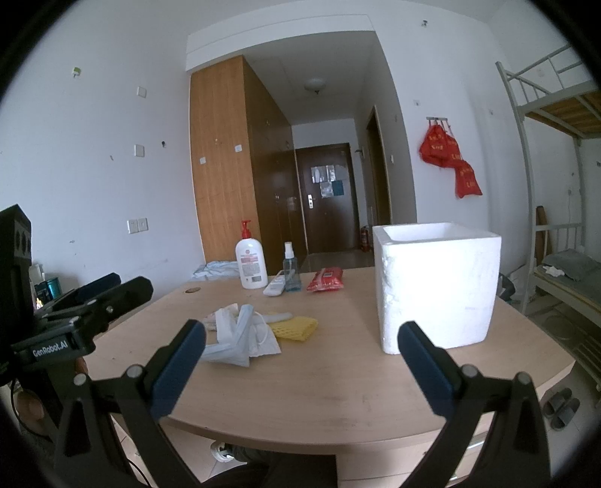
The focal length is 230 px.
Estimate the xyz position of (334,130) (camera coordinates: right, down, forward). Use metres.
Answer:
(0.624, -2.341, 3.813)

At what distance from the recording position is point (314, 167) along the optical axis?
402.6 centimetres

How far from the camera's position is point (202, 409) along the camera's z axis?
22.0cm

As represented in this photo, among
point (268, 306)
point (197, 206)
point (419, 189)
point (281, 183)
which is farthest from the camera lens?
point (281, 183)

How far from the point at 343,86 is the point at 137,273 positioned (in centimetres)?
315.1

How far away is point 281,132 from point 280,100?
50.6 cm

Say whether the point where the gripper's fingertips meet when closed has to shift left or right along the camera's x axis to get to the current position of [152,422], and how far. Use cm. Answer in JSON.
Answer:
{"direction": "left", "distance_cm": 4.5}

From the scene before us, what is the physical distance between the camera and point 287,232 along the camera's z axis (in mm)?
2899

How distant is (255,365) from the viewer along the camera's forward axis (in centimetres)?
31.3

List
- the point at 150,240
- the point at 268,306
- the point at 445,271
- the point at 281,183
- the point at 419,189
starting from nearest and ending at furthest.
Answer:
the point at 445,271
the point at 268,306
the point at 150,240
the point at 419,189
the point at 281,183

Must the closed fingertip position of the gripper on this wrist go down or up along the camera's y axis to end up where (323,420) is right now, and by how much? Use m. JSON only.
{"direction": "down", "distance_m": 0.140}

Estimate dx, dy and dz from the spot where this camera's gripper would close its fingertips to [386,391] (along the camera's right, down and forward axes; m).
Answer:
(0.099, 0.124, 0.095)

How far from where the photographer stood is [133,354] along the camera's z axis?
1.088ft

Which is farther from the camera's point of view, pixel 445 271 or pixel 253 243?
pixel 253 243

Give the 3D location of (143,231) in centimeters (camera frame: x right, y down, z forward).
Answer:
(-104.8, -16.4, 127.2)

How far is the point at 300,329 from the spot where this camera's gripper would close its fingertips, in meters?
0.256

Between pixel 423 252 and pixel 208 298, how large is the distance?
0.567 m

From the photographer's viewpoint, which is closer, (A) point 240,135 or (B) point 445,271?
(B) point 445,271

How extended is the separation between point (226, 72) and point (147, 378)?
2426 mm

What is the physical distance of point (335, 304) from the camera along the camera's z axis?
0.491 m

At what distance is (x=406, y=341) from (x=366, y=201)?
4.031 m

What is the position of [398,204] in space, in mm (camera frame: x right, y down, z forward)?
(931, -495, 2032)

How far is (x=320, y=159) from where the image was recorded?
3.979 meters

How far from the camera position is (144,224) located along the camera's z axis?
50.46 inches

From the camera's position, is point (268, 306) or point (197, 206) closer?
point (268, 306)

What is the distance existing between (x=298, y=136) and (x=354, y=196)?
1.555 m

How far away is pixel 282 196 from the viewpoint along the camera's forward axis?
2772 millimetres
